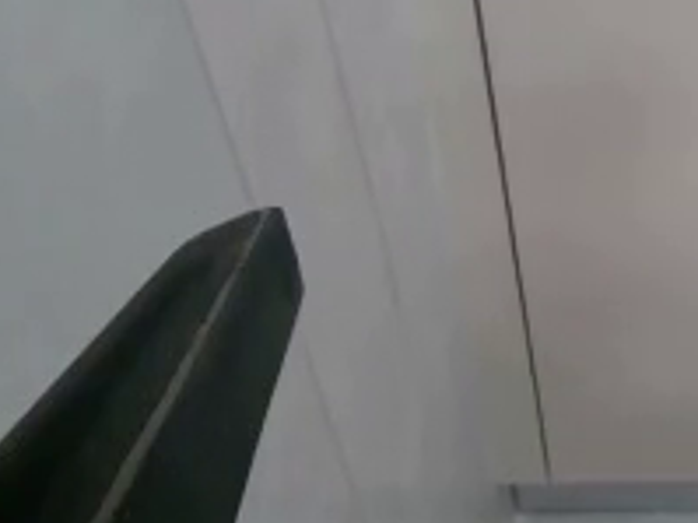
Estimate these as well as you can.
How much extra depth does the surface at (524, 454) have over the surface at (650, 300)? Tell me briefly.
About 11cm.
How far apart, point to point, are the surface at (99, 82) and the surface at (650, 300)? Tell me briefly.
approx 43cm
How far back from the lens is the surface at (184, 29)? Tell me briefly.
28cm or so.
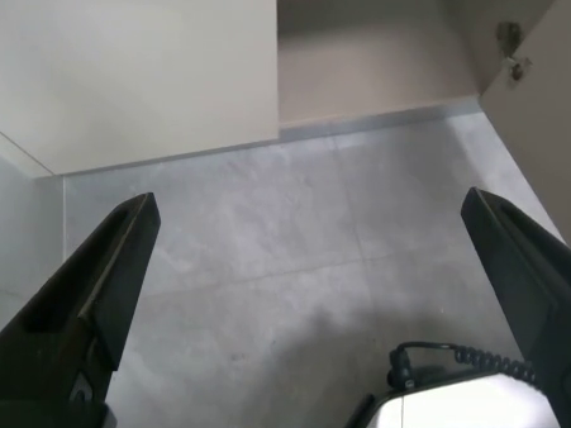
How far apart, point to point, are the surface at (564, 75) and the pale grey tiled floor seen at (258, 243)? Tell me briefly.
approx 53cm
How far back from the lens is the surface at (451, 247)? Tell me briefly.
78cm or so.
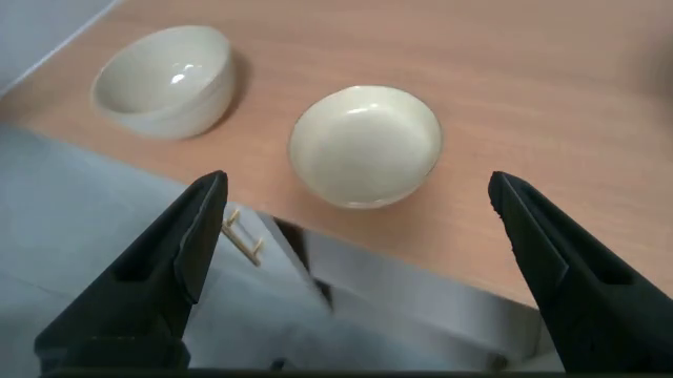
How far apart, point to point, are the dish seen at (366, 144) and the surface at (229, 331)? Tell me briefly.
approx 89cm
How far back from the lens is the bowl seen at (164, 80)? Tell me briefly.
41cm or so.
